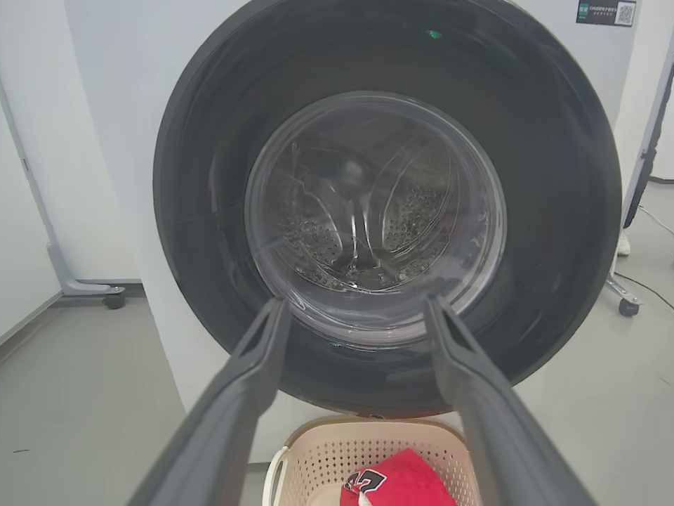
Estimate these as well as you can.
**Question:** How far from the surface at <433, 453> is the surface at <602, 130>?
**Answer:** about 18.5 inches

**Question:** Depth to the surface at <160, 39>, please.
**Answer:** about 13.9 inches

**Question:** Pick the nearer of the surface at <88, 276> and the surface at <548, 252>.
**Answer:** the surface at <548, 252>

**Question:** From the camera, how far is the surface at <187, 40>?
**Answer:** about 13.9 inches

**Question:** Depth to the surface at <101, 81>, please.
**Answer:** about 14.4 inches

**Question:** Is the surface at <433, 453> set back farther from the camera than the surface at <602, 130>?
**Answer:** yes

